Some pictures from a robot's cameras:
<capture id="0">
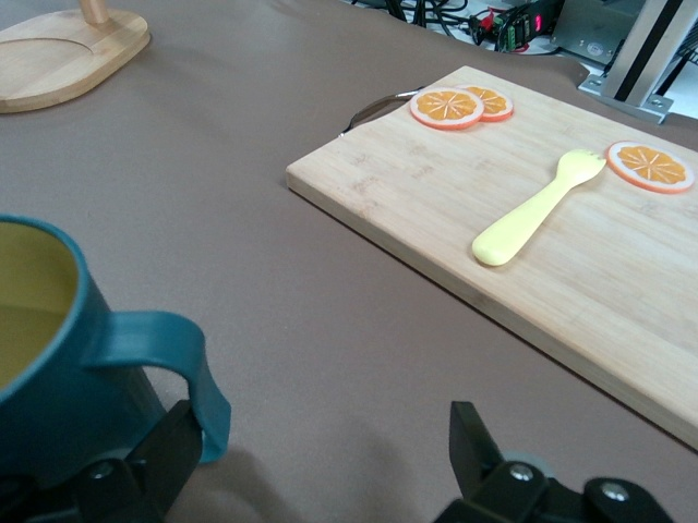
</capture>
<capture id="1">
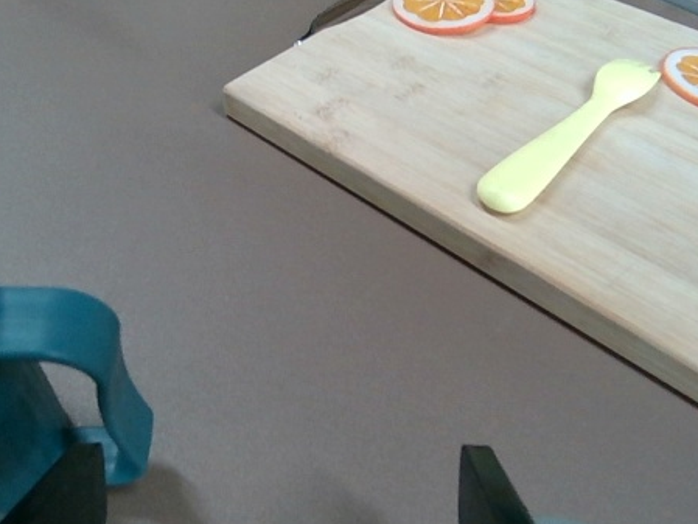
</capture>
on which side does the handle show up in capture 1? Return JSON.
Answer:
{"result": "left"}
